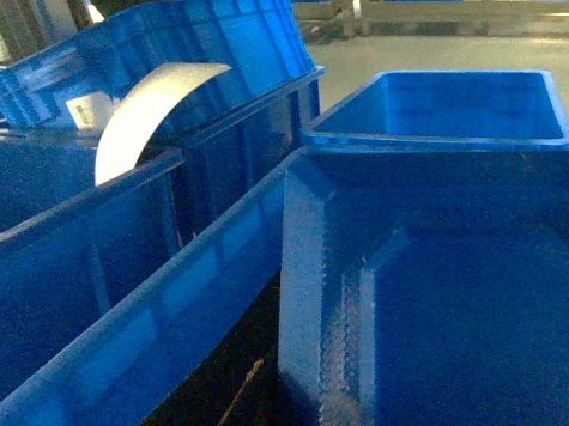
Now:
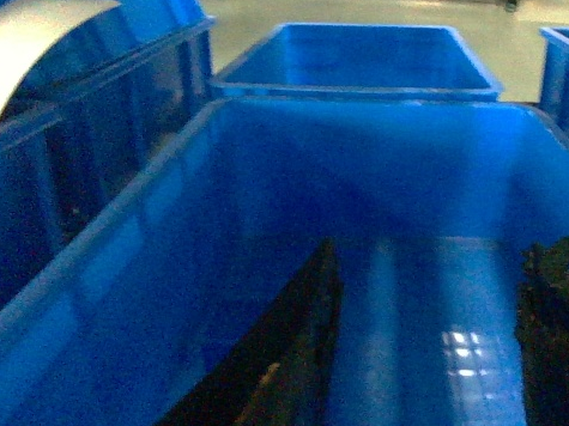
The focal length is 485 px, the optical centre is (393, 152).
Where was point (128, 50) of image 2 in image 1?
[244, 102]
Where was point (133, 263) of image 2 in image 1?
[208, 290]
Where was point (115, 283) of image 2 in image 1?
[190, 305]
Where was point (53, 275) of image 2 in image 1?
[139, 295]
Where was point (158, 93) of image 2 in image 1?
[270, 136]
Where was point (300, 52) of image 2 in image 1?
[397, 98]
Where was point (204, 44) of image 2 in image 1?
[314, 92]
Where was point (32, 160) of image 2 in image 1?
[159, 196]
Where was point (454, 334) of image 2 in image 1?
hidden
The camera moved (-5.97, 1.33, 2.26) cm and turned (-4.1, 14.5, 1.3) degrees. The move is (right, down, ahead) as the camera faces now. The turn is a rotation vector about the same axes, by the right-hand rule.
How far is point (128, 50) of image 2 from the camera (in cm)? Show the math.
Match in image 1: (244, 102)
Lens distortion: small
With the camera's turn undone = (244, 102) rotated by (4.1, -14.5, -1.3) degrees = (91, 63)
Parallax in x = 91 − 128 = -37 px
Pixels from centre = 91 − 393 = -302 px
Depth = (focal length × move right − pixels from centre × move ahead) / parallax = (485 × (-5.97) − (-302) × 2.26) / (-37) = (-2895.45 − (-682.52)) / (-37) = -2212.93 / (-37) = 59.8 cm
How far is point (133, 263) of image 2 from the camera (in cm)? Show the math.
Match in image 1: (208, 290)
Lens distortion: small
With the camera's turn undone = (208, 290) rotated by (4.1, -14.5, -1.3) degrees = (58, 276)
Parallax in x = 58 − 133 = -75 px
Pixels from centre = 58 − 393 = -335 px
Depth = (focal length × move right − pixels from centre × move ahead) / parallax = (485 × (-5.97) − (-335) × 2.26) / (-75) = (-2895.45 − (-757.1)) / (-75) = -2138.35 / (-75) = 28.5 cm
